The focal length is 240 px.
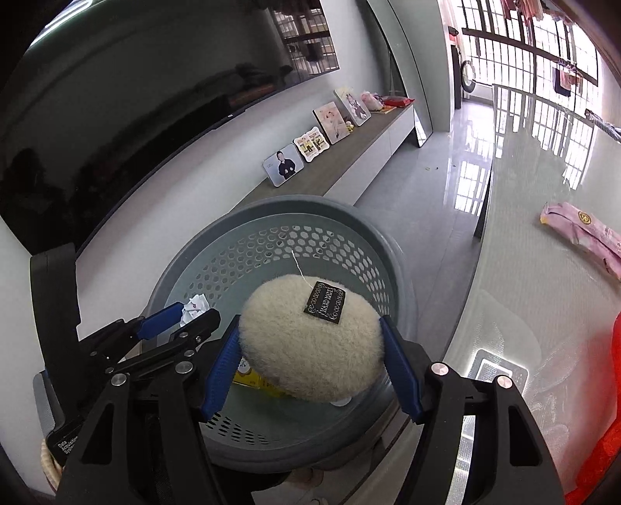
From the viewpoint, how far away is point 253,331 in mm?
102

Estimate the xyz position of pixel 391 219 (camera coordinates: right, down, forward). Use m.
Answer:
(0.406, -0.232, 1.171)

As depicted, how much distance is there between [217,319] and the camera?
180 mm

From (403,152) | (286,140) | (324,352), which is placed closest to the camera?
(324,352)

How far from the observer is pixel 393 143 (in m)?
1.188

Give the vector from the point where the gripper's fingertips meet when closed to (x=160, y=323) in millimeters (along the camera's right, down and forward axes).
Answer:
(-135, 16, 47)

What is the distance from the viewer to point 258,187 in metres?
0.924

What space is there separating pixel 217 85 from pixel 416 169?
4.301 ft

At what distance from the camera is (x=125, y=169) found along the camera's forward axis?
446 mm

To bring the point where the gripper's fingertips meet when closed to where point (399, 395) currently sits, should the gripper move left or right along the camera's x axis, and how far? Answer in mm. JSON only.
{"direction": "right", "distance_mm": 33}

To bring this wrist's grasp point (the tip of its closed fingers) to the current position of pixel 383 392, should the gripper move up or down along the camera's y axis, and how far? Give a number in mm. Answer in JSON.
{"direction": "down", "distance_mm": 37}

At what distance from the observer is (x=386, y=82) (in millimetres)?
1459

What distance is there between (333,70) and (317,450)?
4.329 ft

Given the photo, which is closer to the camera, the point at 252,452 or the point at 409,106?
the point at 252,452

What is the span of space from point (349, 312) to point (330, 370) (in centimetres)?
2.8

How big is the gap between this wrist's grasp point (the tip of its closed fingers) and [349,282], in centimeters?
16.2

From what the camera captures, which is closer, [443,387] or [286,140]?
[443,387]

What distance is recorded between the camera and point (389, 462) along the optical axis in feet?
0.260

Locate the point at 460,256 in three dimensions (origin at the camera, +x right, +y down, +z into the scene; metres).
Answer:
(0.674, -0.034, 0.939)

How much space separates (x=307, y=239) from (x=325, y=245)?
2.4cm

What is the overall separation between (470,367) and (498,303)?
4.4cm

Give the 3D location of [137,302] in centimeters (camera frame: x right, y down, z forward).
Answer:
(-60.6, 13.3, 66.0)

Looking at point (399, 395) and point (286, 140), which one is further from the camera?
point (286, 140)

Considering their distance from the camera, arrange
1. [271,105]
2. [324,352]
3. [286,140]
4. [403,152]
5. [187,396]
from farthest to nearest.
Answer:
[403,152] > [286,140] > [271,105] > [324,352] > [187,396]

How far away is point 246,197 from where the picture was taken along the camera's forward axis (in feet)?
2.959

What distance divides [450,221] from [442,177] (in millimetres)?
418

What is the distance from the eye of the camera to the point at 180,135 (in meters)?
0.537
